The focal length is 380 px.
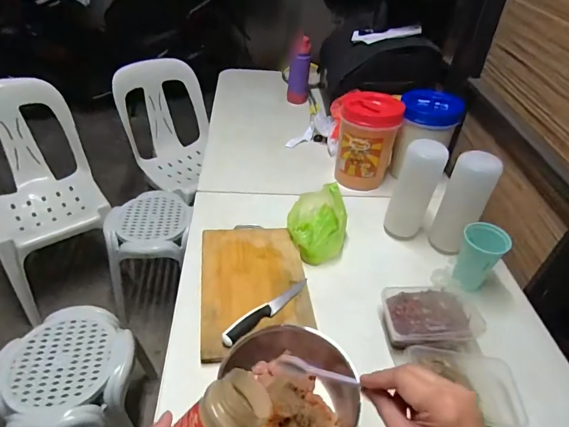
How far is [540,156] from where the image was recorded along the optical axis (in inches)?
33.53

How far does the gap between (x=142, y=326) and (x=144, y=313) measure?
0.05 meters

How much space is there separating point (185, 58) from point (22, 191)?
4.674 ft

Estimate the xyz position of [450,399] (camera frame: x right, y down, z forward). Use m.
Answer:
(0.130, 0.146, 0.296)

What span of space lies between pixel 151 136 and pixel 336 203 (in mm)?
1039

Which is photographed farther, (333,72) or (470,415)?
(333,72)

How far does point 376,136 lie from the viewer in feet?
3.12

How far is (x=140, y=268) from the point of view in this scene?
5.197ft

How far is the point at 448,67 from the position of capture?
1.13m

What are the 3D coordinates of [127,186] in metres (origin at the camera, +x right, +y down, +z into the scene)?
(-0.837, -0.145, 2.023)

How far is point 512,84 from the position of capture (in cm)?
94.4

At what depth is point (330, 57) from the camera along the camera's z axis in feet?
4.15

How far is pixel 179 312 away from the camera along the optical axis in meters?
0.73

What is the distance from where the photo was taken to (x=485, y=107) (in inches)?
41.51

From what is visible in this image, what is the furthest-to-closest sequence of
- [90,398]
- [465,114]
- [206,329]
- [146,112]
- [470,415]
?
[146,112] > [465,114] > [90,398] > [206,329] > [470,415]

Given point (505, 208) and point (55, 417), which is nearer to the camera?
point (55, 417)

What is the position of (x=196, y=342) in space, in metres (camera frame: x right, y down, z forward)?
(-0.160, 0.234, 0.689)

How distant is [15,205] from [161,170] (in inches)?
20.42

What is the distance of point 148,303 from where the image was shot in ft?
5.00

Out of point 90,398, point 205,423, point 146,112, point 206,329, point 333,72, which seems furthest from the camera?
point 146,112

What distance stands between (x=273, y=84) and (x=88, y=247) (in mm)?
1045

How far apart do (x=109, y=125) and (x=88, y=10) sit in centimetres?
59.6

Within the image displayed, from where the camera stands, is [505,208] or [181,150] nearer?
[505,208]
